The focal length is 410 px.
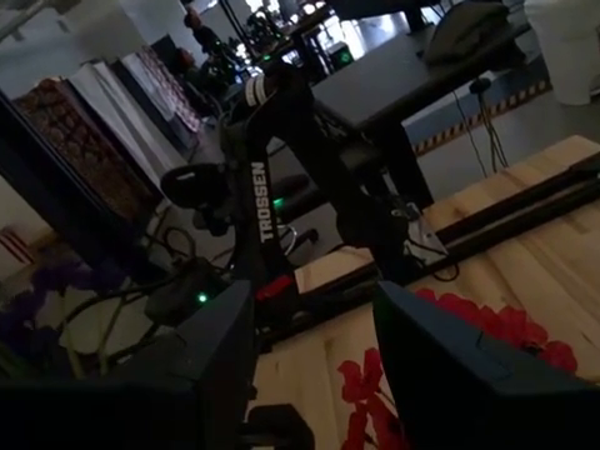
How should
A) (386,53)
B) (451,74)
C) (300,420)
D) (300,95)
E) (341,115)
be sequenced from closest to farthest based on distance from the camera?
(300,420)
(300,95)
(451,74)
(341,115)
(386,53)

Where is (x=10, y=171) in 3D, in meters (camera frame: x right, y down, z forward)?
(-2.044, -0.375, 2.738)

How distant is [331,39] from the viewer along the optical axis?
3.732m

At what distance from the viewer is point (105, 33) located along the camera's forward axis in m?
4.462

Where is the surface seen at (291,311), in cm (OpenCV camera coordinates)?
(-1.0, 9.7, 45.3)

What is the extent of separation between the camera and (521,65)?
305.8 centimetres

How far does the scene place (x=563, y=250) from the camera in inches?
23.37

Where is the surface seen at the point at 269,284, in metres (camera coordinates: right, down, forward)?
(-0.034, 0.064, 0.440)

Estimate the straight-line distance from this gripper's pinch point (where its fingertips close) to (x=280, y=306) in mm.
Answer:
339

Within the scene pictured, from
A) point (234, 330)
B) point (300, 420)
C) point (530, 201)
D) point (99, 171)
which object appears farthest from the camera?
point (99, 171)

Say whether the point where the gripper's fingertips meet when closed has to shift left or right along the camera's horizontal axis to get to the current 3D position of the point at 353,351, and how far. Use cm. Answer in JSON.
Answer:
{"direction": "right", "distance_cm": 7.7}

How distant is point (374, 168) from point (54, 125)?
333.1 cm

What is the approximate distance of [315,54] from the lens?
375.7 cm

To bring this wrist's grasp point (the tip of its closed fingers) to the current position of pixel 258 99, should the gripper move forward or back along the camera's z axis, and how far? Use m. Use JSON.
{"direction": "forward", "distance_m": 0.362}

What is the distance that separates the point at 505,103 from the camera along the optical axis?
2.754 metres

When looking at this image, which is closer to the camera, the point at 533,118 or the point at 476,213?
the point at 476,213

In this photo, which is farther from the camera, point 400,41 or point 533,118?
point 533,118

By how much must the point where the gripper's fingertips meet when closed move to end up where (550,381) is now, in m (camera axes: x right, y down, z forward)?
(0.032, 0.004, -0.049)

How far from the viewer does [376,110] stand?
974 millimetres

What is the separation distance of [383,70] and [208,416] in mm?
1248

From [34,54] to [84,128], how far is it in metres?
1.660

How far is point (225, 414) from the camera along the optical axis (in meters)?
0.078

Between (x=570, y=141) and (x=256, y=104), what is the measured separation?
61.4 cm

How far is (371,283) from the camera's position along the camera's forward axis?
0.717 metres

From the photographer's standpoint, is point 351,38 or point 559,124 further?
point 351,38

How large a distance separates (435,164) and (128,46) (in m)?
3.837

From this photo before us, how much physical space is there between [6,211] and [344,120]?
15.626 ft
